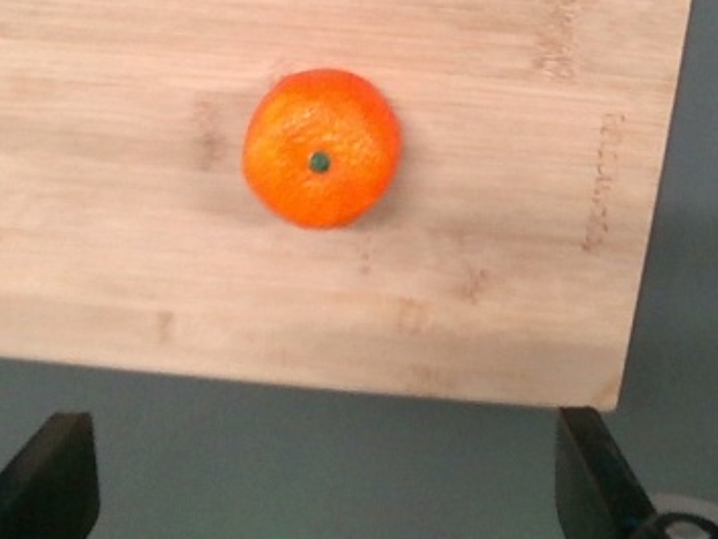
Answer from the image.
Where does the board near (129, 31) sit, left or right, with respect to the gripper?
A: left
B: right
A
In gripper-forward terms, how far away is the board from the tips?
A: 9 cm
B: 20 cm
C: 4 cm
B
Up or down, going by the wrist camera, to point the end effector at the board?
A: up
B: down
A
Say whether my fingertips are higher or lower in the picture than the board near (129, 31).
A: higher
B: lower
B
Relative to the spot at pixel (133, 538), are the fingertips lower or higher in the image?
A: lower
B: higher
B
